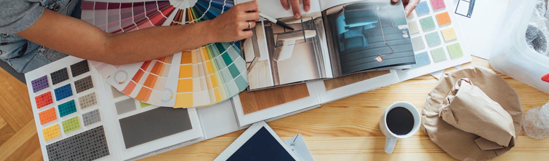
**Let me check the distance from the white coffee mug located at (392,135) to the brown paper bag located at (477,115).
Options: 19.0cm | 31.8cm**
19.0cm

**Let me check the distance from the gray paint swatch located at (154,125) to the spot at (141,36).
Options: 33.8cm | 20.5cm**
20.5cm

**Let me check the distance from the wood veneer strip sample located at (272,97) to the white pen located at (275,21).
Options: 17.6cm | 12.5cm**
17.6cm

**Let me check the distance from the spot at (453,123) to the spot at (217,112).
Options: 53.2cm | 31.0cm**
53.2cm

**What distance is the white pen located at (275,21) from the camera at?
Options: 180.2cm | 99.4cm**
99.4cm

